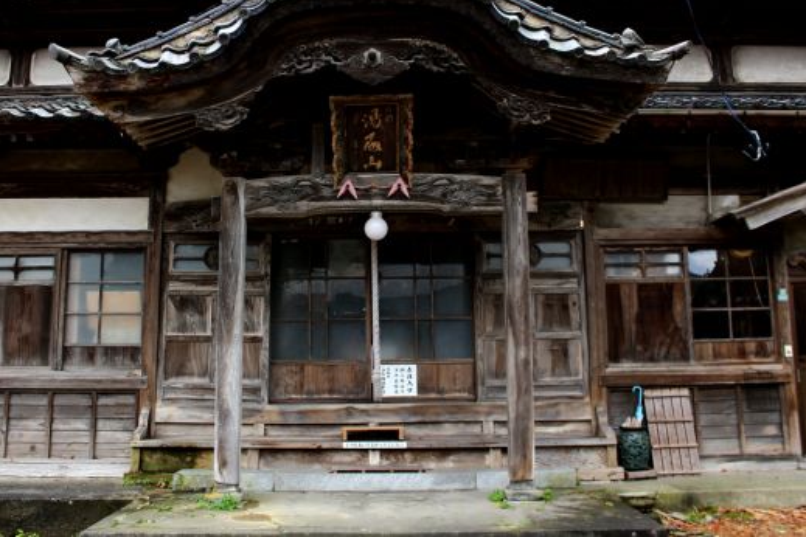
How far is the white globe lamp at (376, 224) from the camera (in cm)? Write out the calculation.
Endpoints: (376, 210), (376, 242)
True span ≈ 31.7 cm
Apparent span = 242 - 210 = 32 px
Focal length ≈ 740 px
Depth = focal length * true span / apparent span = 740 * 31.7 / 32 = 733.1 cm
